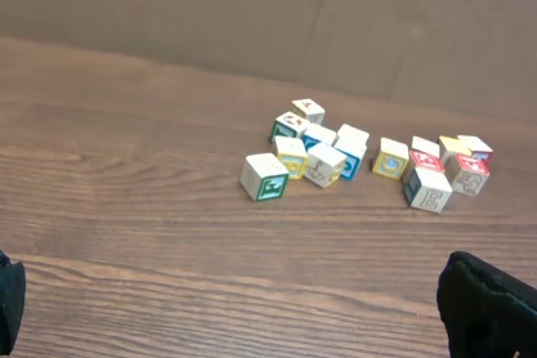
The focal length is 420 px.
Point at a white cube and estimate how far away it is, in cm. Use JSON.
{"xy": [325, 166], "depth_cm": 40.6}
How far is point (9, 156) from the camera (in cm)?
37.0
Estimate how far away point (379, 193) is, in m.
0.425
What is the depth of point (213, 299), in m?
0.283
